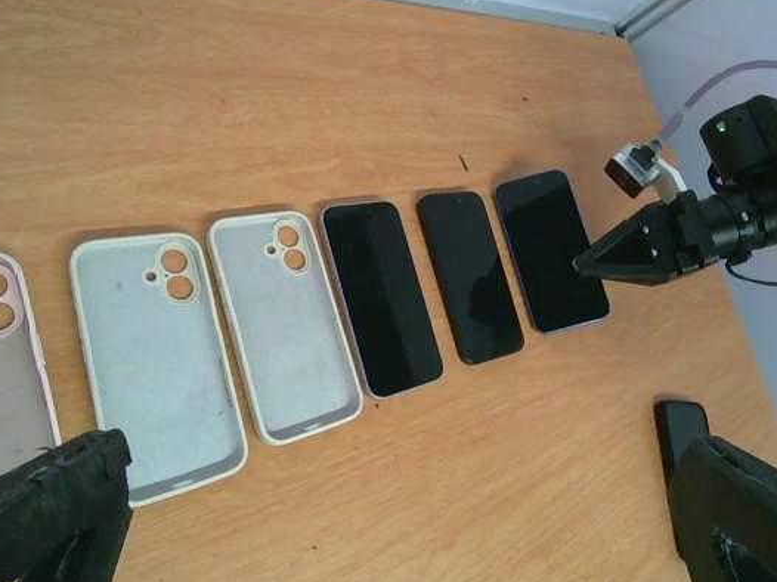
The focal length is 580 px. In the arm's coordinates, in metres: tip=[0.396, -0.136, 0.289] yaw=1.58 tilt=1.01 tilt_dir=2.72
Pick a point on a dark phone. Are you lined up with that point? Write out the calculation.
Dark phone: at (374, 263)
Going straight down, the gripper lands at: (118, 500)
Offset right in the image ≈ 0.145 m
Offset up in the image ≈ 0.172 m
Image right, in the arm's axes = (cos(yaw), sin(yaw)) = (cos(1.58), sin(1.58)) = (-0.009, 1.000)
Image up, in the arm's axes = (-sin(yaw), cos(yaw)) = (-1.000, -0.009)
Move = offset right * image right + offset up * image up = 0.145 * (-0.009, 1.000) + 0.172 * (-1.000, -0.009) = (-0.173, 0.143) m
Goal = tip + move = (0.396, -0.136) + (-0.173, 0.143) = (0.223, 0.007) m
Length of the move = sqrt((-0.173)^2 + 0.143^2) = 0.224 m
Lined up (within 0.02 m)? 0.224 >= 0.02, so no
